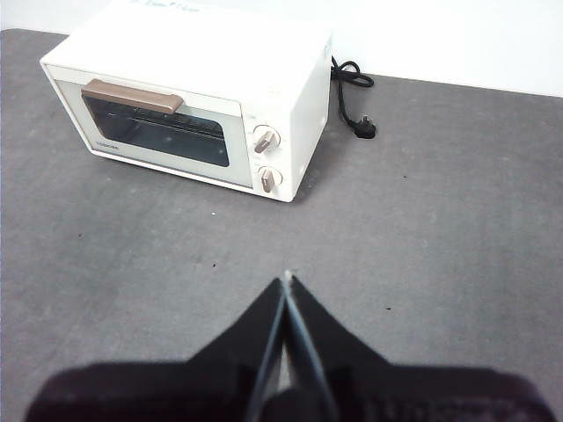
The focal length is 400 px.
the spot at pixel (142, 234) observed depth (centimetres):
59.9
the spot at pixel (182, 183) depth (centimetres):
66.2
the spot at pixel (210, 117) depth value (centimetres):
51.0
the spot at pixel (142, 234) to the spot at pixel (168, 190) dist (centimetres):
9.0
